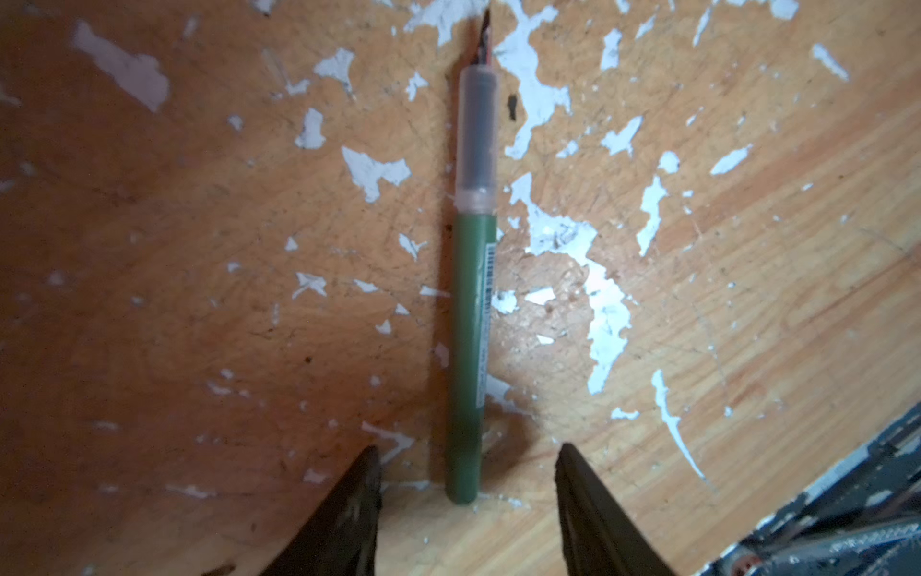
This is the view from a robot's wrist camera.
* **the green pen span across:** 11 mm
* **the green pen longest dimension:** 121 mm
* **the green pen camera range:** 81 mm
